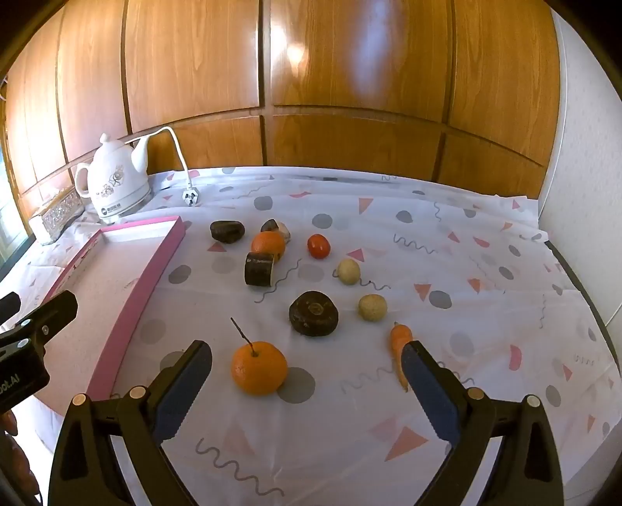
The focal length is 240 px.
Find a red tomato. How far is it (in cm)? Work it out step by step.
Position in the image: (319, 246)
Opposite edges: (312, 235), (324, 258)
Size in the image = √((324 − 312)² + (258 − 235)²) = 26 px
True size ≈ 3.2 cm
Distance from the camera = focal length × true size / size in the image = 240 × 3.2 / 26 = 29.5 cm
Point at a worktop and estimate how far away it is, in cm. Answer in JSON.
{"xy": [466, 272], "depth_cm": 27.4}
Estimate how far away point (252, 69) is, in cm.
34.7
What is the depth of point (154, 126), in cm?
42.3
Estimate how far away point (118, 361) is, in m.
0.158
